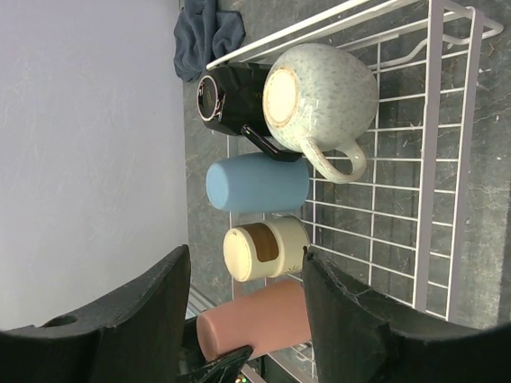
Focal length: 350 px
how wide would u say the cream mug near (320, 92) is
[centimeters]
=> Approx. 10.0 cm.
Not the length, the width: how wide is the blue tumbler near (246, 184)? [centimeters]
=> Approx. 6.6 cm.
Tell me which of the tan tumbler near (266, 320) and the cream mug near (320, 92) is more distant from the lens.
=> The tan tumbler.
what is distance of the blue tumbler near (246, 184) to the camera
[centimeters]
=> Approx. 37.9 cm.
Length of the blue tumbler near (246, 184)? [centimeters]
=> Approx. 11.9 cm.
